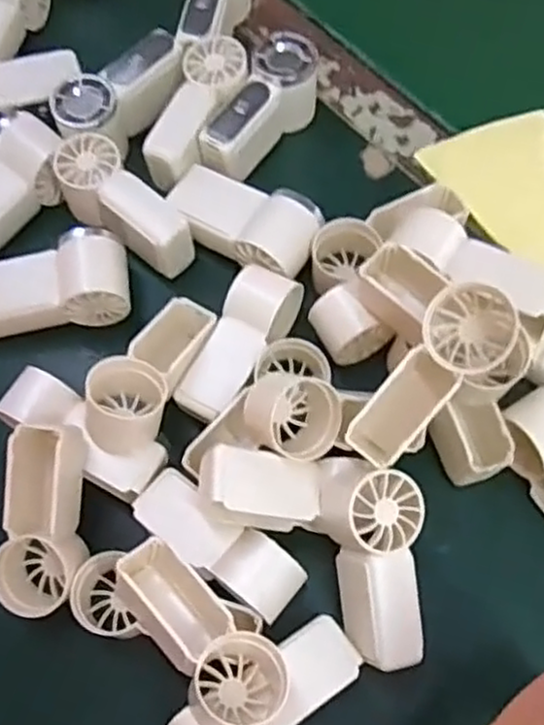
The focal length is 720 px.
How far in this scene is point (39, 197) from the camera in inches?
18.28

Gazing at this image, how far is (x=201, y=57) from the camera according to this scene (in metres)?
0.473

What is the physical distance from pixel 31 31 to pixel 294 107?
205 millimetres

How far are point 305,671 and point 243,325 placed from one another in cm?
18.4

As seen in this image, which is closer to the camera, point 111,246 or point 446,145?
point 111,246

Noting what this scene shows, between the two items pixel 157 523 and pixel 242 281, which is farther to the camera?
pixel 242 281

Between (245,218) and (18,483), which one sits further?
(245,218)

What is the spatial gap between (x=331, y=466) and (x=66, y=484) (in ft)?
0.435

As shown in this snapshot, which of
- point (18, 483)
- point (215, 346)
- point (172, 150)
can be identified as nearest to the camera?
point (18, 483)

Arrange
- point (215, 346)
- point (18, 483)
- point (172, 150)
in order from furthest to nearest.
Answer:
point (172, 150) > point (215, 346) > point (18, 483)

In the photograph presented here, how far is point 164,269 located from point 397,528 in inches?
8.33

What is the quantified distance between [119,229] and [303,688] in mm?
288

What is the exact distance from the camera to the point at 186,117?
0.459 meters

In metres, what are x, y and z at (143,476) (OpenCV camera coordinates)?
(-0.068, 0.060, 0.372)

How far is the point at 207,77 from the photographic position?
466mm

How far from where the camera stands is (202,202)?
1.448ft

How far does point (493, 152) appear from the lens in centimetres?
48.7

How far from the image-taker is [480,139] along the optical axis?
19.30 inches

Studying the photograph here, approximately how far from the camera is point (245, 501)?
333 millimetres

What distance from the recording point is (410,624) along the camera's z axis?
32.6cm

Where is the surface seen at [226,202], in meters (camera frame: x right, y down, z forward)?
(-0.027, -0.092, 0.441)

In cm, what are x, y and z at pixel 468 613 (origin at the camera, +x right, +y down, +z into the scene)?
(10.5, 13.5, 37.3)

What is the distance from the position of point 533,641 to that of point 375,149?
31.7 centimetres
